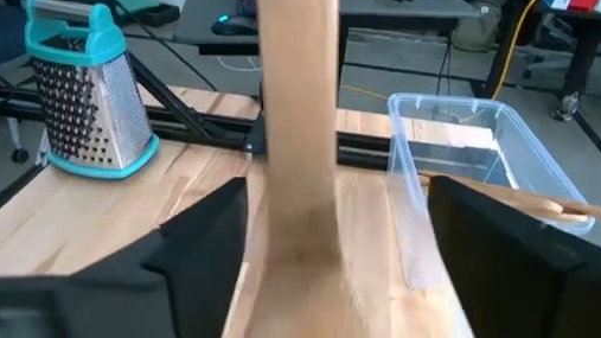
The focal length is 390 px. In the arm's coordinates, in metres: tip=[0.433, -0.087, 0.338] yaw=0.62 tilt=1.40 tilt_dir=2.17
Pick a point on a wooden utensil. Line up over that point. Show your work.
Wooden utensil: pixel (305, 307)
Going straight down, the gripper lands at: (343, 206)
Gap right in the picture: about -0.008 m
Gap up in the picture: about -0.014 m
Picture right, in the arm's axes = (cos(yaw), sin(yaw)) = (cos(0.62), sin(0.62)) = (0.814, 0.581)
Picture up, in the arm's axes = (-sin(yaw), cos(yaw)) = (-0.581, 0.814)
Move = gap right * picture right + gap up * picture up = -0.008 * (0.814, 0.581) + (-0.014) * (-0.581, 0.814) = (0.002, -0.016) m
New position = tip + move = (0.433, -0.087) + (0.002, -0.016) = (0.435, -0.103) m
Distance to move = sqrt(0.002^2 + (-0.016)^2) = 0.016 m
Already lined up (within 0.02 m)? 0.016 < 0.02, so yes
